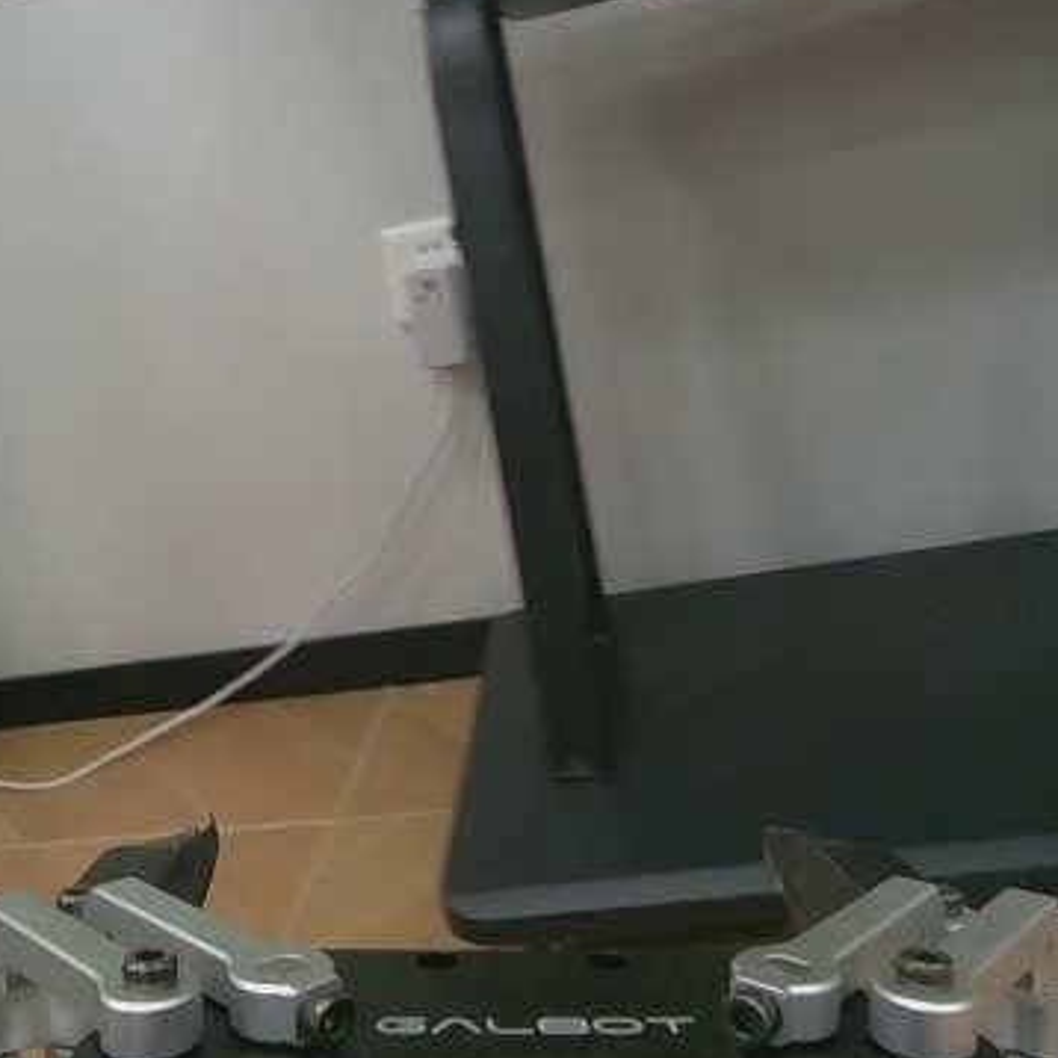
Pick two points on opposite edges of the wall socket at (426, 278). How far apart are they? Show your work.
True size ≈ 12.4 cm
Edge pixels: (417, 221), (440, 367)
Size in the image = sqrt((440 - 417)^2 + (367 - 221)^2) = 148 px
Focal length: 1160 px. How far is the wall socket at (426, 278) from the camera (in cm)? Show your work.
Distance = focal length * true size / size in the image = 1160 * 12.4 / 148 = 97.2 cm
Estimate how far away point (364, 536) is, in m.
1.105
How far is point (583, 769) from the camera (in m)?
0.772
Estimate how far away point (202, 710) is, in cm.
118.0
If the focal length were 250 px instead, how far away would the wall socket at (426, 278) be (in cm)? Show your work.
Distance = focal length * true size / size in the image = 250 * 12.4 / 148 = 20.9 cm
